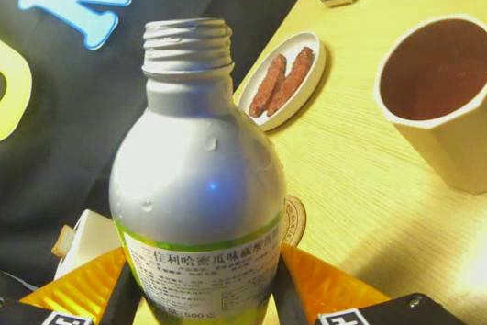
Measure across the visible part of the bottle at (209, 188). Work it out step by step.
Actual span ≈ 5.7 cm
Opposite edges: (109, 188), (284, 188)
Span in pixels = 284 - 109 = 175 px
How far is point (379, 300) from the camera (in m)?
0.077
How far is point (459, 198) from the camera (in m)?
0.160
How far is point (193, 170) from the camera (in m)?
0.083
